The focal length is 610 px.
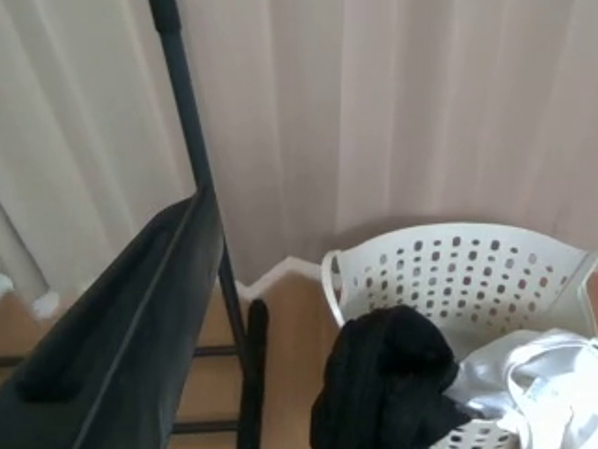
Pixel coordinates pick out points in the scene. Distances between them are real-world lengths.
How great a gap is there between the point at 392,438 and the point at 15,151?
79.1 centimetres

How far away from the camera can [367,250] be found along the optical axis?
1.000 meters

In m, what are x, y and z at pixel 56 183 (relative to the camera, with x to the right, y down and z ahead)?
(-0.432, -0.074, 1.192)

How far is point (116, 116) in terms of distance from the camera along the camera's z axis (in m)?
1.073

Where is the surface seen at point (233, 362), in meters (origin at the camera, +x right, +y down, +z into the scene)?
(-0.124, 0.276, 1.248)

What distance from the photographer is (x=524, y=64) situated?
970 mm

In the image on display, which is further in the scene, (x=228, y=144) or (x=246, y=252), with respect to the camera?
(x=246, y=252)

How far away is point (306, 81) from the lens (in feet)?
3.364

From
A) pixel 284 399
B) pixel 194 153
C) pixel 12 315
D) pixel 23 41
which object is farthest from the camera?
pixel 12 315

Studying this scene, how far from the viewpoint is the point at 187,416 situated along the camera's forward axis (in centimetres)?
117.6

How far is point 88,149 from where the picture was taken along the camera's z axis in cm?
109.5

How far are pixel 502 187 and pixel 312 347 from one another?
509 mm

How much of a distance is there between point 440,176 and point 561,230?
354 millimetres

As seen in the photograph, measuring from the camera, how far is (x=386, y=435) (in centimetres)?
76.3

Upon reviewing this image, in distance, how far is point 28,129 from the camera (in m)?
1.102

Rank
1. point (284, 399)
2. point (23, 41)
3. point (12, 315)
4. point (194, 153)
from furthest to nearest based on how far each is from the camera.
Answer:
point (12, 315) → point (284, 399) → point (23, 41) → point (194, 153)

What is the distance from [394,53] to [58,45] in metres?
0.502

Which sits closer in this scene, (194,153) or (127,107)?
(194,153)

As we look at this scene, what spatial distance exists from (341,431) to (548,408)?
0.274 metres

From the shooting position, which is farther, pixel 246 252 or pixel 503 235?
pixel 246 252

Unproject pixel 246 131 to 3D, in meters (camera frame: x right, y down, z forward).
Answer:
(-0.083, -0.161, 1.079)

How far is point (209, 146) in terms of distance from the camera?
3.521 ft

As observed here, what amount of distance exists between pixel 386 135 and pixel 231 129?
277 millimetres
